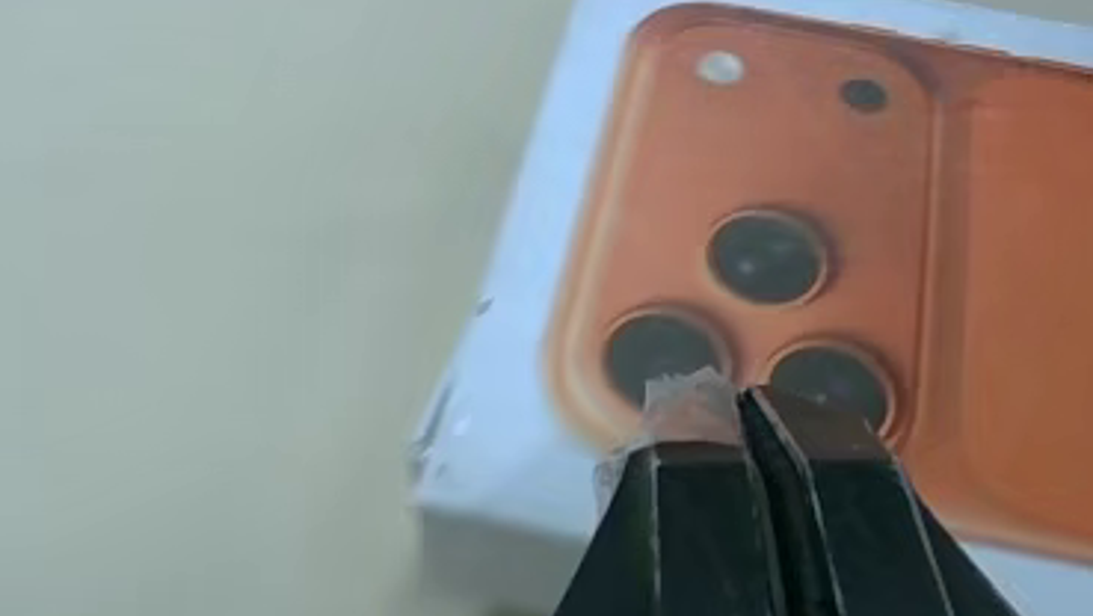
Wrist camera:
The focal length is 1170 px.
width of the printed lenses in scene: 1.4 cm
